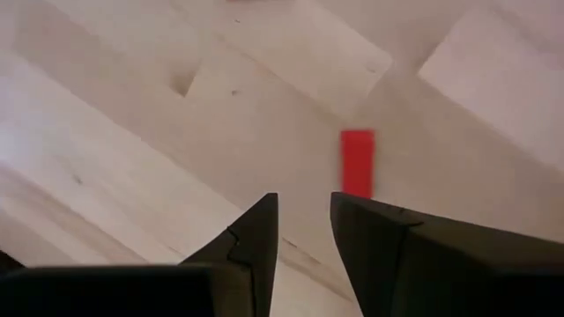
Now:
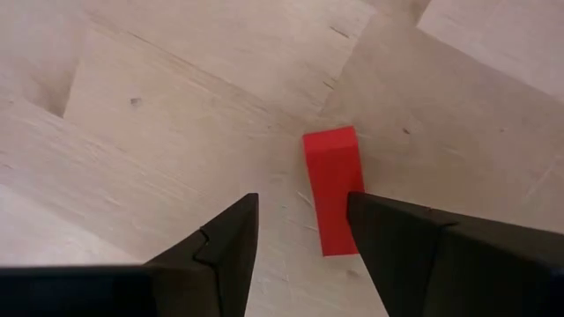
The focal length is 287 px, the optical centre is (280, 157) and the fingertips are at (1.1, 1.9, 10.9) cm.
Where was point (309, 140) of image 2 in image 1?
[345, 135]
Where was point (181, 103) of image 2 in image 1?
[265, 98]
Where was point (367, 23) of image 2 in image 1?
[389, 67]
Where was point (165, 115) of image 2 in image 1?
[253, 104]
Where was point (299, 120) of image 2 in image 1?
[339, 119]
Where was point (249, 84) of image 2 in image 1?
[311, 92]
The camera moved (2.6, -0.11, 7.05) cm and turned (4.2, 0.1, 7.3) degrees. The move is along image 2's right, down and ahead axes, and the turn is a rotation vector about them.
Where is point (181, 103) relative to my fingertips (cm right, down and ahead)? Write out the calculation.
Same point in image 1: (265, 98)
Lens distortion: small
Corrected for the turn = (265, 98) rotated by (-4.2, -0.1, -7.3) degrees = (259, 122)
Disparity in x = 259 − 181 = 78 px
Pixels from centre = 259 − 280 = -21 px
Depth = (focal length × move right − pixels from centre × move ahead) / disparity = (287 × 2.6 − (-21) × 7.05) / 78 = (746.2 − (-148.05)) / 78 = 894.25 / 78 = 11.5 cm
Right of the camera = (x − centre x) × depth / focal length = (181 − 280) × 11.5 / 287 = -4.0 cm
Down from the camera = (y − centre y) × depth / focal length = (103 − 157) × 11.5 / 287 = -2.2 cm
Offset = (right, down, depth) − fingertips = (-4.0, -2.2, 11.5) − (1.1, 1.9, 10.9) = (-5.1, -4.1, 0.6) cm
Between the fingers? no
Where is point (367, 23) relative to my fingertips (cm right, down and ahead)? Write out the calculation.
Same point in image 1: (389, 67)
Lens distortion: small
Corrected for the turn = (389, 67) rotated by (-4.2, -0.1, -7.3) degrees = (375, 77)
Disparity in y = 77 − 23 = 54 px
Pixels from centre = 77 − 157 = -80 px
Depth = (focal length × move down − pixels from centre × move ahead) / disparity = (287 × (-0.11) − (-80) × 7.05) / 54 = (-31.57 − (-564)) / 54 = 532.43 / 54 = 9.9 cm
Right of the camera = (x − centre x) × depth / focal length = (367 − 280) × 9.9 / 287 = 3.0 cm
Down from the camera = (y − centre y) × depth / focal length = (23 − 157) × 9.9 / 287 = -4.6 cm
Offset = (right, down, depth) − fingertips = (3.0, -4.6, 9.9) − (1.1, 1.9, 10.9) = (1.9, -6.5, -1.0) cm
Between the fingers? no
